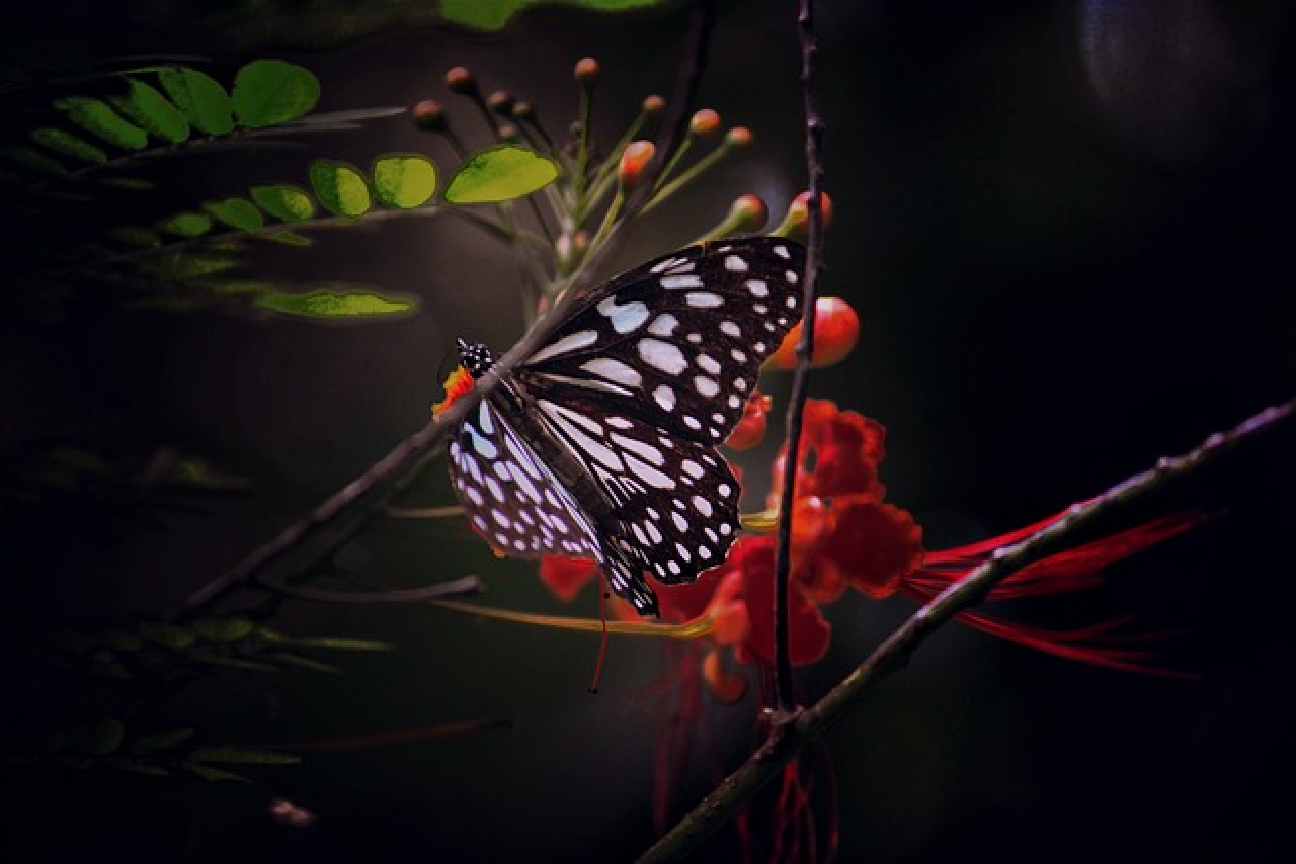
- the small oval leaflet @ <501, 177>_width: 0.3 inches
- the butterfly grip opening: 2.7 inches
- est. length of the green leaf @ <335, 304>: 1.0 inches
